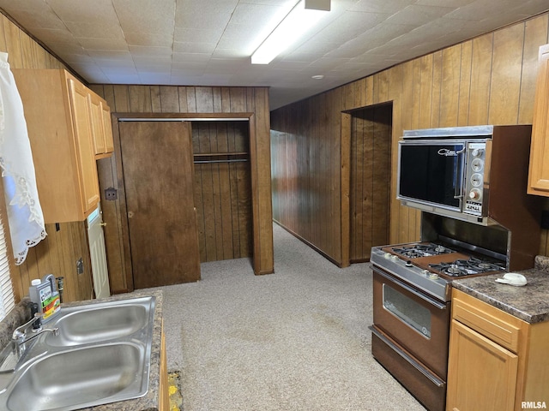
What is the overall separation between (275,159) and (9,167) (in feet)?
21.1

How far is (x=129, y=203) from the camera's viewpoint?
4.21m

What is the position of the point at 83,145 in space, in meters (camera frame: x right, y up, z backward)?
(-0.91, 0.29, -1.71)

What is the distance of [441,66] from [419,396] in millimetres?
2399

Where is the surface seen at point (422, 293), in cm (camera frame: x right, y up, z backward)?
(88, -52, -212)

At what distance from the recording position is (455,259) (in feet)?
7.68

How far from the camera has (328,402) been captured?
2.30 metres

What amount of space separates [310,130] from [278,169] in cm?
209

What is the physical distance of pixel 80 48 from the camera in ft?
8.23

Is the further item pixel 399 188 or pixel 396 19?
pixel 399 188

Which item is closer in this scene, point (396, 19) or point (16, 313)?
point (16, 313)

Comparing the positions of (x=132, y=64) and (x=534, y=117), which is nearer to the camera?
(x=534, y=117)

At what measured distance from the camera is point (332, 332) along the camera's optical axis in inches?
124

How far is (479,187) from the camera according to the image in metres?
1.93

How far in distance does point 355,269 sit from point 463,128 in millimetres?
3006

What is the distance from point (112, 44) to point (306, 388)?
271 centimetres

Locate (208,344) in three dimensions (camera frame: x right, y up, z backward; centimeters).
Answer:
(-56, -119, -304)

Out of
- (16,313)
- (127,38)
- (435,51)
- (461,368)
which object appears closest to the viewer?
(16,313)

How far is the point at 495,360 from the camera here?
1.73 meters

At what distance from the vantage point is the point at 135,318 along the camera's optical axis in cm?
187

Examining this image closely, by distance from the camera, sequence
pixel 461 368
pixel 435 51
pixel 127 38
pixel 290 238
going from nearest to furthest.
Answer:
pixel 461 368 → pixel 127 38 → pixel 435 51 → pixel 290 238

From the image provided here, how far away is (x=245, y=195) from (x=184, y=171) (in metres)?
1.27

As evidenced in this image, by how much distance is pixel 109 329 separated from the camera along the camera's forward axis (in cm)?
186
